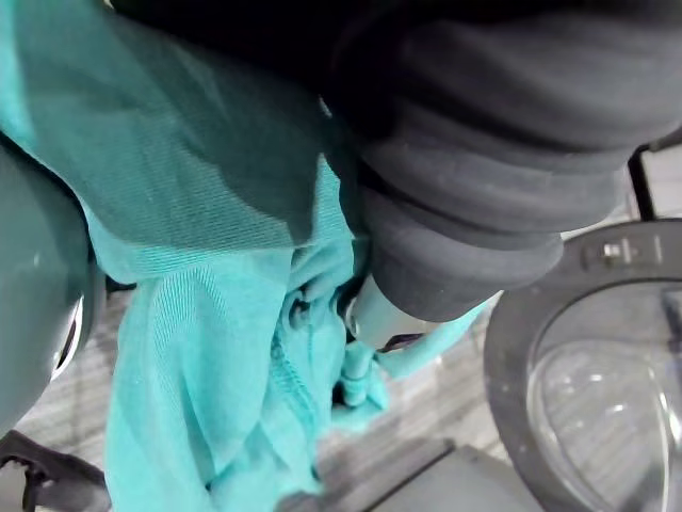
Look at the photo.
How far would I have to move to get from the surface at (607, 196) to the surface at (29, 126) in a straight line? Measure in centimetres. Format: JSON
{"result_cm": 14.3}
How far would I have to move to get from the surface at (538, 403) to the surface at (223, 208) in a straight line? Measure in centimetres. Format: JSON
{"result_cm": 53.4}
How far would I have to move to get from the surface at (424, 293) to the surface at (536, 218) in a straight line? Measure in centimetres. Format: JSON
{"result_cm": 3.0}
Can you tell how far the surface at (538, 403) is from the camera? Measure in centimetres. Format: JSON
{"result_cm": 45.9}
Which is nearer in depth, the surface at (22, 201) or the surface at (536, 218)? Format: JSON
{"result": "surface at (536, 218)"}
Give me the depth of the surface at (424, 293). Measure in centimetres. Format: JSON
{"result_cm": 8.0}
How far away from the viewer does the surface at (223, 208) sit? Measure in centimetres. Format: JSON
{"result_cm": 7.4}
